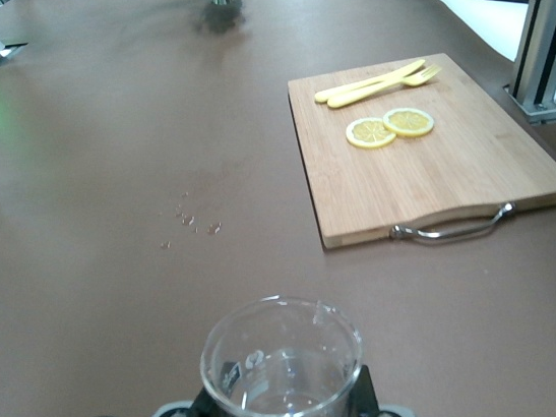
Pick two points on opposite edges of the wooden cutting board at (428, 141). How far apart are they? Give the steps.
Actual span ≈ 23.5 cm
Edge pixels: (305, 165), (517, 124)
Apparent span = √((517 - 305)² + (165 - 124)²) = 216 px
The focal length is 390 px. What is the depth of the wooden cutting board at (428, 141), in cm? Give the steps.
Depth = focal length × actual span / apparent span = 390 × 23.5 / 216 = 42.4 cm
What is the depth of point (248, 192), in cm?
42.8
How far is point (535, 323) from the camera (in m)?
0.282
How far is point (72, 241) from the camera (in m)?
0.407
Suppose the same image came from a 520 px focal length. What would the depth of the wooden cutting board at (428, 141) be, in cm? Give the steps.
Depth = focal length × actual span / apparent span = 520 × 23.5 / 216 = 56.6 cm
